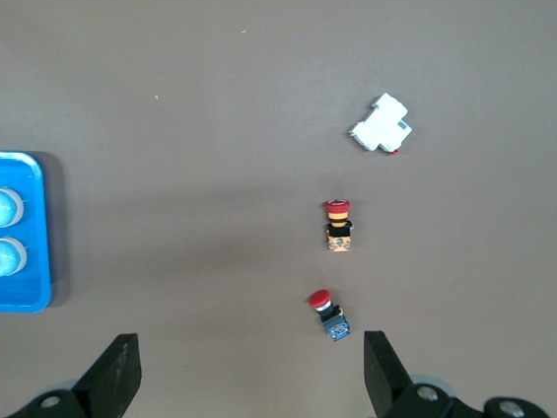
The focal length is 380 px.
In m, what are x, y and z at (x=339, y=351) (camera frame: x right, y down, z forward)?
(0.104, 0.243, 0.656)

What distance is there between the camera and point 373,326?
2.122 ft

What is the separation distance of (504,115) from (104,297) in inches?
28.04

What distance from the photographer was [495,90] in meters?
0.573

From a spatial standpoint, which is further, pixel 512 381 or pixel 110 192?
pixel 512 381

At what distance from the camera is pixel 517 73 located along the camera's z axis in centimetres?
56.8

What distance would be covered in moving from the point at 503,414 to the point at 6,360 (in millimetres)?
822

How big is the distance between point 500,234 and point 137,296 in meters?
0.607

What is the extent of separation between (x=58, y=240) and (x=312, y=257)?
0.424 metres

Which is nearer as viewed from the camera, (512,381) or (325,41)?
(325,41)

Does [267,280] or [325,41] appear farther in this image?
[267,280]

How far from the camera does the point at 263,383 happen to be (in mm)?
671

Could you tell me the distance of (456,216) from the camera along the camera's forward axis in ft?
2.000

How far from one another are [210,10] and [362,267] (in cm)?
46.7

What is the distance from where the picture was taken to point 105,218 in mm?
626

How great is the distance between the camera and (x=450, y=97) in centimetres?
57.7

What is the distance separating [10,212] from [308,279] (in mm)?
488

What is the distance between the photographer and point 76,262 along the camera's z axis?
641 millimetres

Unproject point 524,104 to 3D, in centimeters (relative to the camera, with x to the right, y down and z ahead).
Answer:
(37.7, -16.1, 57.5)

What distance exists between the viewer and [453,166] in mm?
595

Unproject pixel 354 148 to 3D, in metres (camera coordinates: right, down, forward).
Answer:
(0.118, -0.095, 0.595)
